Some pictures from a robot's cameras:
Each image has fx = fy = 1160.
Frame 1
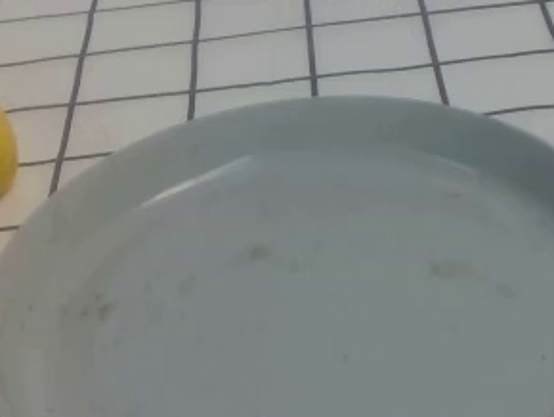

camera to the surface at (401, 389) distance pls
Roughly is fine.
It's 13 inches away.
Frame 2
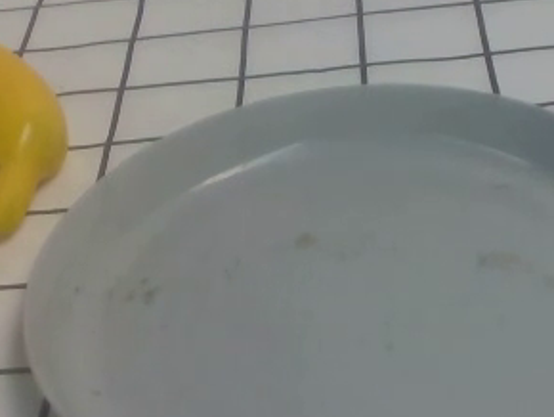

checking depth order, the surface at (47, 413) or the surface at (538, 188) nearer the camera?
The surface at (47, 413) is nearer the lens.
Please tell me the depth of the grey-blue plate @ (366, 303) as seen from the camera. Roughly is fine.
Looks like 14 inches.
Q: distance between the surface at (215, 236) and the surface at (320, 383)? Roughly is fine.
It's about 3 inches.
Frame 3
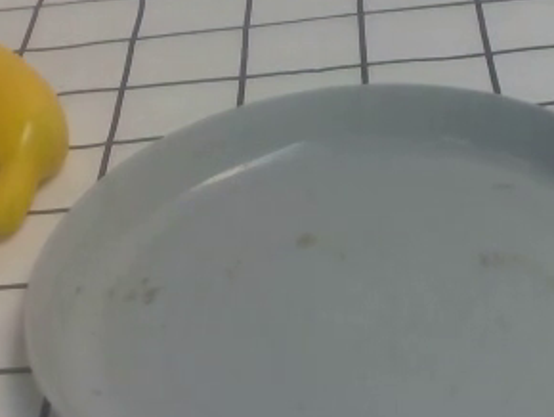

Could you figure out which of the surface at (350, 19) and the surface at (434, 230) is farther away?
That would be the surface at (350, 19).
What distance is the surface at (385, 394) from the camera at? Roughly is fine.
Looks like 12 inches.
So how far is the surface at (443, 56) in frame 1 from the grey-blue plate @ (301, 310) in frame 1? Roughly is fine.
It's about 6 inches.
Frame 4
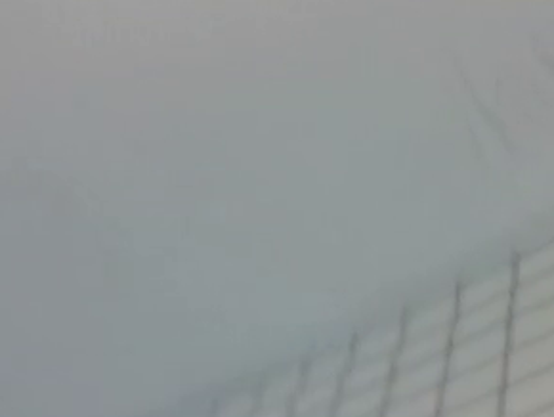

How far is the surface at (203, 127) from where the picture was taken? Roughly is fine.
Roughly 34 inches from the viewpoint.
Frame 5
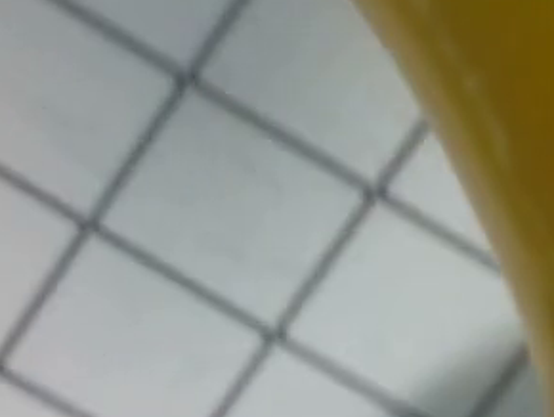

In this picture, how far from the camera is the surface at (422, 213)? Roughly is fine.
The camera is 10 inches from the surface at (422, 213).
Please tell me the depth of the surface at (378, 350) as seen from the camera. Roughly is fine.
The depth is 10 inches.
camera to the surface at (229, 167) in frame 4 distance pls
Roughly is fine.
The surface at (229, 167) in frame 4 sits about 35 inches away.
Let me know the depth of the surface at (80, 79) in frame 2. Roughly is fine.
Roughly 19 inches.
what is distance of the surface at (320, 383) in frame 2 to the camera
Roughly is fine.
About 13 inches from the camera.
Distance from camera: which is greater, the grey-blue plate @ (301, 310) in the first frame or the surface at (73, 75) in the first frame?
It's the surface at (73, 75) in the first frame.
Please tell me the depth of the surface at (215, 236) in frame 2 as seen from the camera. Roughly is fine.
Its depth is about 15 inches.
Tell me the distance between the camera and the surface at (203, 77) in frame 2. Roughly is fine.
19 inches.
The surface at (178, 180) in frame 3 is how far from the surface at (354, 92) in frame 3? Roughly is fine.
The distance is about 3 inches.
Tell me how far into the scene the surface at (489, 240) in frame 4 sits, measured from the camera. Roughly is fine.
Depth: 34 inches.
